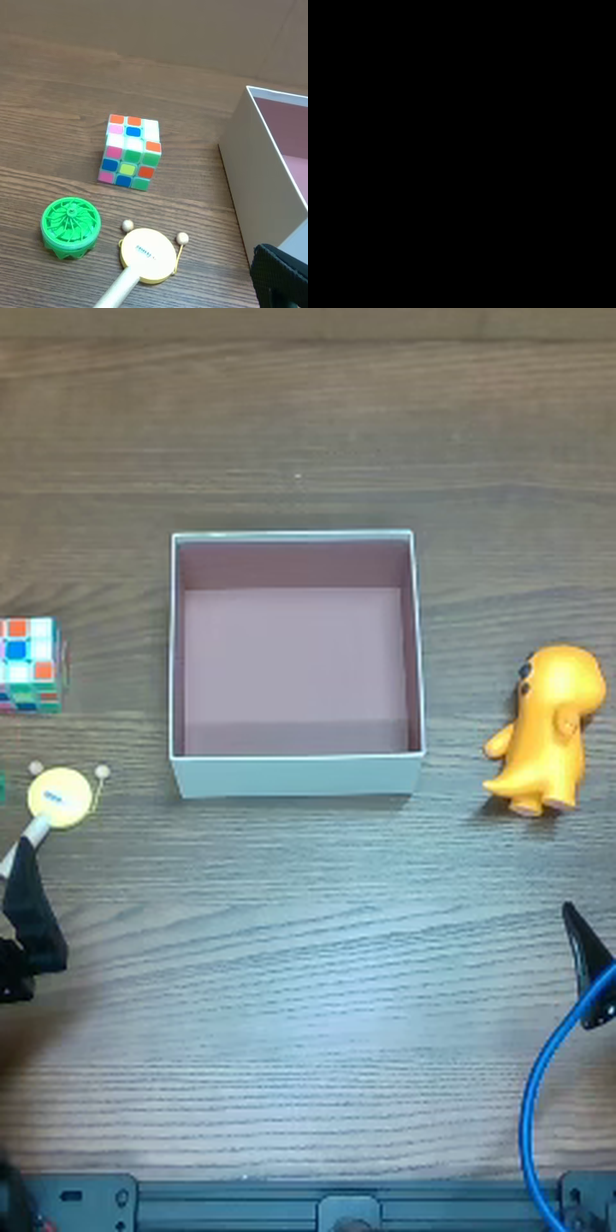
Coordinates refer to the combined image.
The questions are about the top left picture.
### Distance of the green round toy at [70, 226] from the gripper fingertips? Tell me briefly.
Estimated at 0.152 meters.

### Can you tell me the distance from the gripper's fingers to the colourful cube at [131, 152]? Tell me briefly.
0.184 meters.

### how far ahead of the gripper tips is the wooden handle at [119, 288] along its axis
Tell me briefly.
0.076 meters forward.

